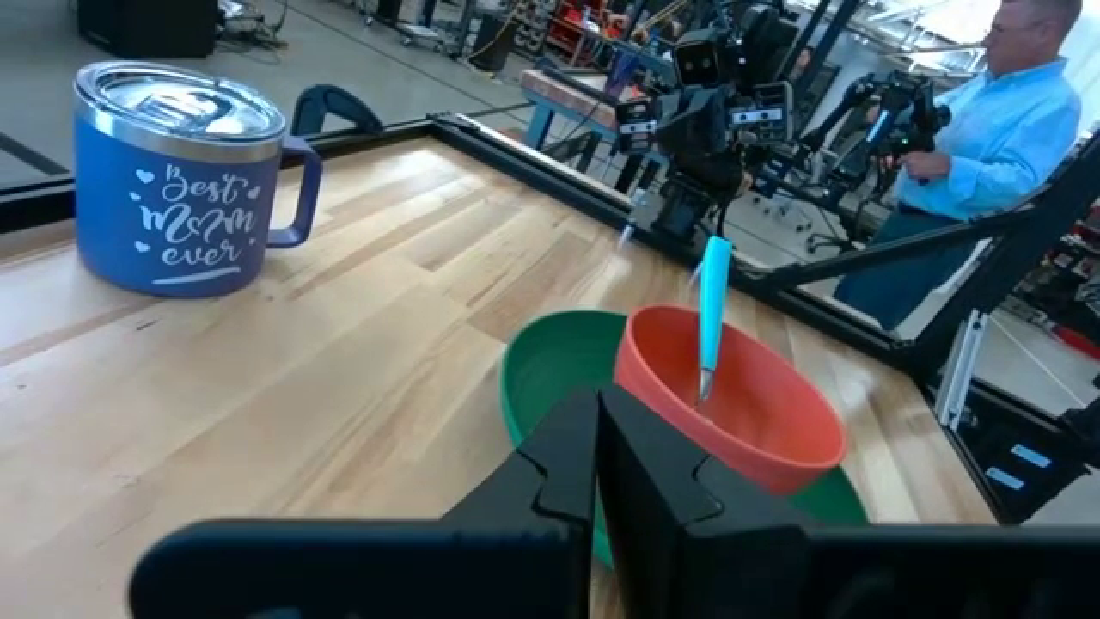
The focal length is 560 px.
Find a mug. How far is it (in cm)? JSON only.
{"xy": [181, 181], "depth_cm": 29.4}
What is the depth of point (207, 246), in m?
0.32
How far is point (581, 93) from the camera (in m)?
1.60
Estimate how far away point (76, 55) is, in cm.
238.7
